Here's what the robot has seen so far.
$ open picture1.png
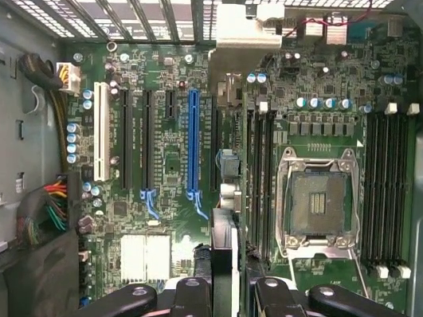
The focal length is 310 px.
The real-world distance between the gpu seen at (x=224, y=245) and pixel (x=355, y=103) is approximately 218mm.
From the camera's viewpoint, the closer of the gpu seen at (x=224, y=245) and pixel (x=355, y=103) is the gpu seen at (x=224, y=245).
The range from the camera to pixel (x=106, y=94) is 272mm.
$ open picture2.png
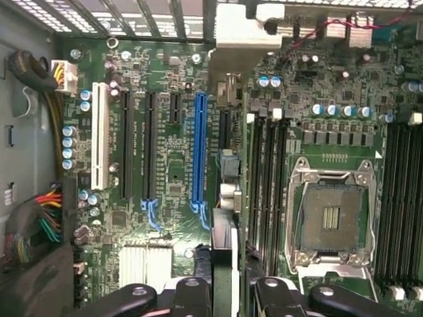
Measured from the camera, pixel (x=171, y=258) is 269mm away.
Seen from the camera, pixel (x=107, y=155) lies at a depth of 261mm.
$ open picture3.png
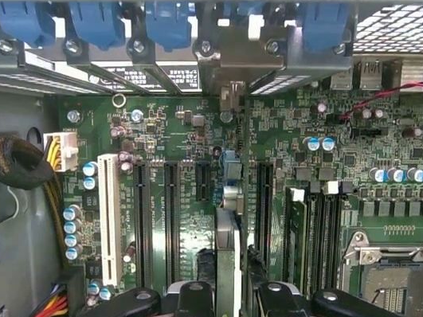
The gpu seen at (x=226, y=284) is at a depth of 141mm.
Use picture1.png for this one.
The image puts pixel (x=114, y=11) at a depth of 218mm.
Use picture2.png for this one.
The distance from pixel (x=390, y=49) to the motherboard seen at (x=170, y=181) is 215mm.
